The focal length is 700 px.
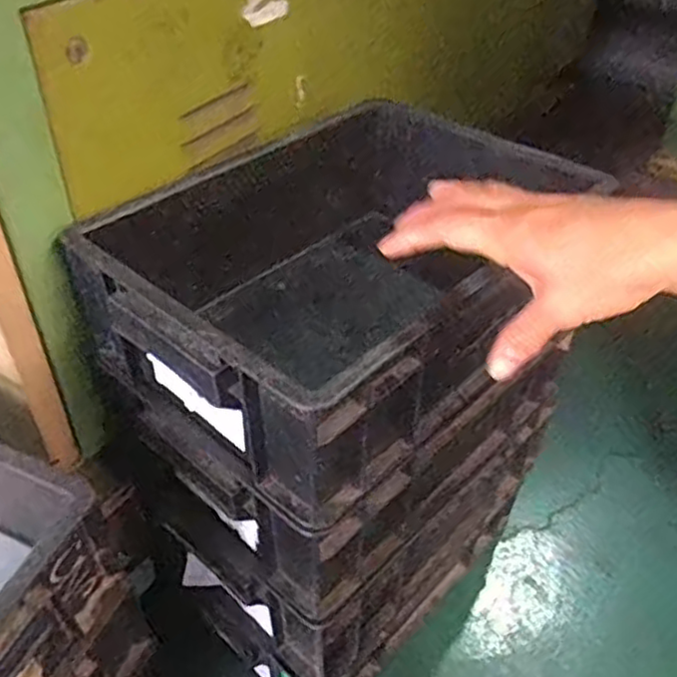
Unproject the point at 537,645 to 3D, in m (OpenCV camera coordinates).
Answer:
(0.206, 0.317, 0.729)

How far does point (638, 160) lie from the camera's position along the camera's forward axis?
1408 mm

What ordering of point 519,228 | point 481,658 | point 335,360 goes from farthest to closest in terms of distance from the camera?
point 481,658 → point 335,360 → point 519,228

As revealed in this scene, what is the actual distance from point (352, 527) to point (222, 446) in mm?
100

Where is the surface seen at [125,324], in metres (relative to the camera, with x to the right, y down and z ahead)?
(-0.134, -0.009, 0.439)

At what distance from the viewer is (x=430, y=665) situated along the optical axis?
2.311 feet

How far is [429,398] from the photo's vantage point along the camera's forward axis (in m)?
0.465

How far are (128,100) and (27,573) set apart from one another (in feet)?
1.028

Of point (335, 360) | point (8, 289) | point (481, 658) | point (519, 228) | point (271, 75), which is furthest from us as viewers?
point (481, 658)

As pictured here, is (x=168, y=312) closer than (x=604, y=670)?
Yes

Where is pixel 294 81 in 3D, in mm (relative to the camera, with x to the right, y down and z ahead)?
(-41, -238, 648)

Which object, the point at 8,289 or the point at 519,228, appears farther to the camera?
the point at 8,289

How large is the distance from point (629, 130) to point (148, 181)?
3.828ft

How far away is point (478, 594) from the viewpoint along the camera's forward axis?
760 mm

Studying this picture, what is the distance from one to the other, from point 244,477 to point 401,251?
17.7 centimetres

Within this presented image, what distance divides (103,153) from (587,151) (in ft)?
3.872

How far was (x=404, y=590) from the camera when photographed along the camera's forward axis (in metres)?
0.611

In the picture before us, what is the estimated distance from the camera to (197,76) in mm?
536

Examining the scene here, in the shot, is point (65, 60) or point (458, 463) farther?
point (458, 463)

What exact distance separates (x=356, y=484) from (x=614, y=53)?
1.186 metres

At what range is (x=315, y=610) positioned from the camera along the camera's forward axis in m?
0.497

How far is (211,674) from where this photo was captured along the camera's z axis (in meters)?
0.645

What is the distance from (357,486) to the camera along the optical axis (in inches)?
17.06
